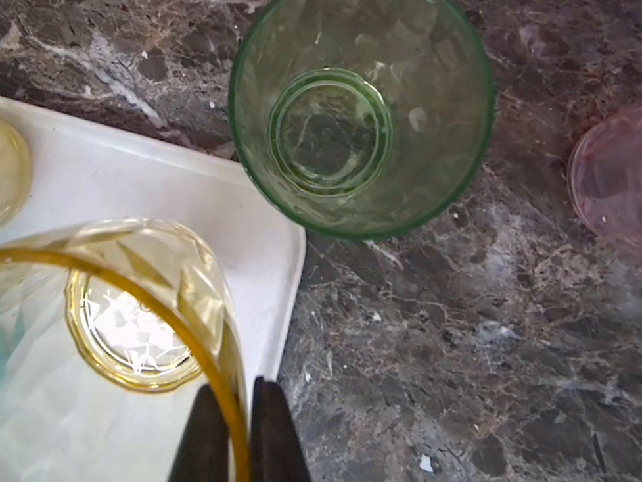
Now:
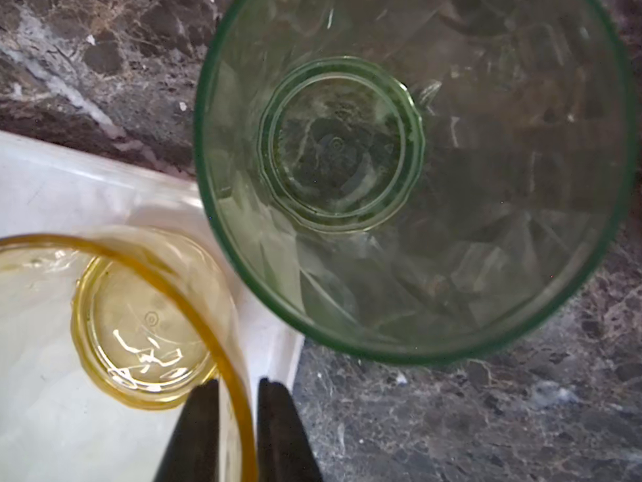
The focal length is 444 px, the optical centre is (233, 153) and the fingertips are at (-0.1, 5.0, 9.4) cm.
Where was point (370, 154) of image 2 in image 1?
[353, 142]
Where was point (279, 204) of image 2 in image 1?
[284, 178]
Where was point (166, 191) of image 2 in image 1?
[199, 166]
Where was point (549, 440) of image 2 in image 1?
[493, 368]
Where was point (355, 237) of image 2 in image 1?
[340, 203]
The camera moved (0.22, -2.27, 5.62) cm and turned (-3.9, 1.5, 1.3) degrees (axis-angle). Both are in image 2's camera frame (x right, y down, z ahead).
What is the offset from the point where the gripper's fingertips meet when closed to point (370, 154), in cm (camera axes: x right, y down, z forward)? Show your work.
In image 1: (353, 142)
Lens distortion: small
With the camera's turn undone = (353, 142) rotated by (3.9, -1.5, -1.3) degrees = (340, 109)
Disparity in y = 109 - 154 = -45 px
Pixels from centre = 109 - 153 = -44 px
Depth = (focal length * move down - pixels from centre * move ahead) / disparity = (444 * (-2.27) - (-44) * 5.62) / (-45) = (-1007.88 - (-247.28)) / (-45) = -760.6 / (-45) = 16.9 cm
Right of the camera = (x - centre x) * depth / focal length = (370 - 233) * 16.9 / 444 = 5.2 cm
Down from the camera = (y - centre y) * depth / focal length = (154 - 153) * 16.9 / 444 = 0.0 cm
From the fingertips = (right, down, depth) - fingertips = (5.2, 0.0, 16.9) - (-0.1, 5.0, 9.4) = (5.3, -5.0, 7.5) cm
Between the fingers? no
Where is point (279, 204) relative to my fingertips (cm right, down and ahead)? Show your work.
In image 1: (284, 178)
Lens distortion: small
With the camera's turn undone = (284, 178) rotated by (3.9, -1.5, -1.3) degrees = (272, 147)
Disparity in y = 147 - 204 = -57 px
Pixels from centre = 147 - 153 = -6 px
Depth = (focal length * move down - pixels from centre * move ahead) / disparity = (444 * (-2.27) - (-6) * 5.62) / (-57) = (-1007.88 - (-33.72)) / (-57) = -974.16 / (-57) = 17.1 cm
Right of the camera ~ 1.8 cm
Down from the camera ~ 1.8 cm
From the fingertips = (right, down, depth) - fingertips = (1.8, 1.8, 17.1) - (-0.1, 5.0, 9.4) = (1.9, -3.2, 7.7) cm
Between the fingers? no
